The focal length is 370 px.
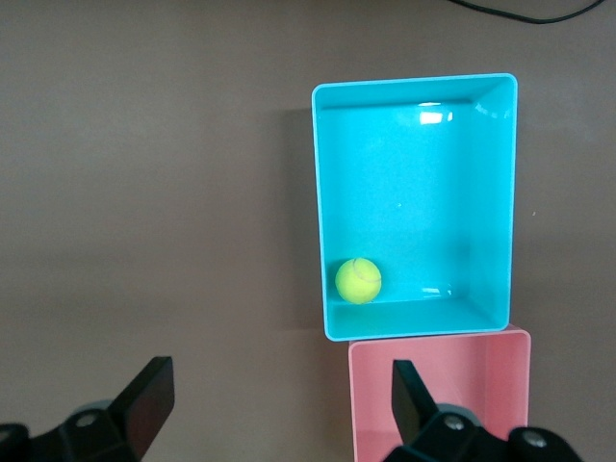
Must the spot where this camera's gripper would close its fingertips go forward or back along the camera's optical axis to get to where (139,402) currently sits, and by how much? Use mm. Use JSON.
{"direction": "back", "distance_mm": 44}

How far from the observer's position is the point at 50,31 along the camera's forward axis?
0.518 meters

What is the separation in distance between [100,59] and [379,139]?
1.359 ft

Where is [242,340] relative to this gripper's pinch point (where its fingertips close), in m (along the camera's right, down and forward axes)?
(-0.099, 0.113, 0.432)

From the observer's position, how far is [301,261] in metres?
0.574

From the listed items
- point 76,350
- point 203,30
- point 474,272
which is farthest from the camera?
point 76,350

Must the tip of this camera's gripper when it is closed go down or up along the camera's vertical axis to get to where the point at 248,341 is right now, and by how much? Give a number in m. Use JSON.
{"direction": "down", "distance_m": 0.114}

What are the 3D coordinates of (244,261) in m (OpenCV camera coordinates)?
(-0.101, 0.044, 0.574)

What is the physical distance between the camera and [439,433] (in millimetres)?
100

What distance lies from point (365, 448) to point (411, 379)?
59.2 cm

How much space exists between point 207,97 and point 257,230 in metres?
0.205

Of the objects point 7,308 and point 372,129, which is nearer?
point 372,129

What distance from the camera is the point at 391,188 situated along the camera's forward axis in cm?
55.5

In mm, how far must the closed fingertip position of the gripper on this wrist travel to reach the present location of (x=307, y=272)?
413

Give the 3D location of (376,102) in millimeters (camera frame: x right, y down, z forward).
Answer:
(92, -181, 518)

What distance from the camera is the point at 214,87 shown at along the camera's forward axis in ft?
1.739

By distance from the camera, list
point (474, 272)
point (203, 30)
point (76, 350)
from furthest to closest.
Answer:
point (76, 350) > point (474, 272) > point (203, 30)

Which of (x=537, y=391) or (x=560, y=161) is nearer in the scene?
(x=560, y=161)

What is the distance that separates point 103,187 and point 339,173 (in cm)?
35.3

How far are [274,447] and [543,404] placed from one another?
454 mm

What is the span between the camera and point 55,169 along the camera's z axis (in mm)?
550

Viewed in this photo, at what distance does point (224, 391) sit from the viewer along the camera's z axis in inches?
24.05

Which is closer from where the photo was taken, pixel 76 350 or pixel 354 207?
pixel 354 207

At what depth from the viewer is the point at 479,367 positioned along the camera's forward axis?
23.60 inches

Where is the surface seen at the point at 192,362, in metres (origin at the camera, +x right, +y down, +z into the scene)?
(-0.191, 0.211, 0.602)

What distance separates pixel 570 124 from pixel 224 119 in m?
0.502

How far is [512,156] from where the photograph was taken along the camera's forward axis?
44.8cm
